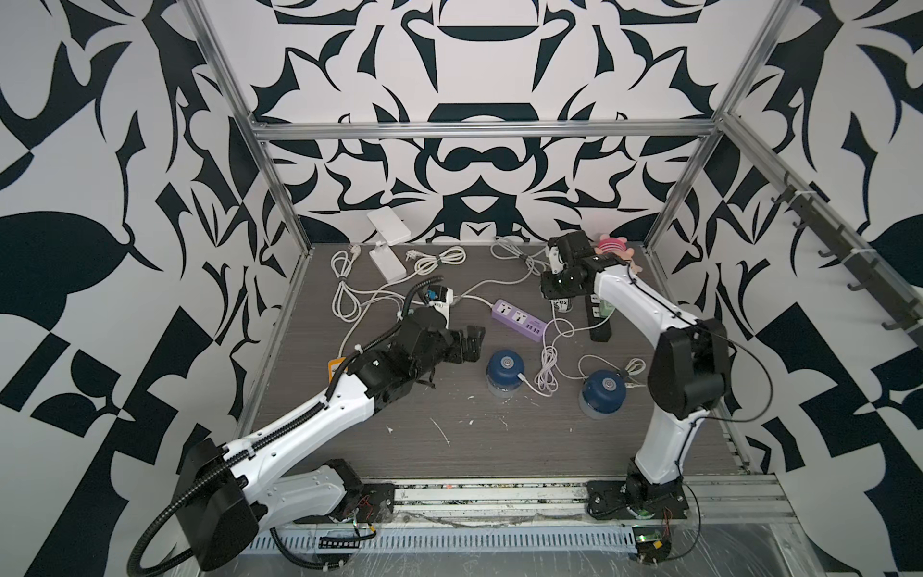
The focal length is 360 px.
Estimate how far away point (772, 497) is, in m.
0.776
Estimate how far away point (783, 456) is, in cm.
76.7
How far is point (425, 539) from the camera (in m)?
0.716
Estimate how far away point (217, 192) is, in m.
0.829
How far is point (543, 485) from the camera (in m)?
0.786
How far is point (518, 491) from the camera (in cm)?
76.9
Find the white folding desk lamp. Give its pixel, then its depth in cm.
(391, 231), 91.3 cm
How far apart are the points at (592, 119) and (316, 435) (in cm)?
93.1
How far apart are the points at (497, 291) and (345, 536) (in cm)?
69.9
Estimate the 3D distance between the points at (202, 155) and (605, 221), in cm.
111.2
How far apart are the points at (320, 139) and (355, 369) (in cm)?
70.7
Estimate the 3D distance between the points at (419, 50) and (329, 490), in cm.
89.3
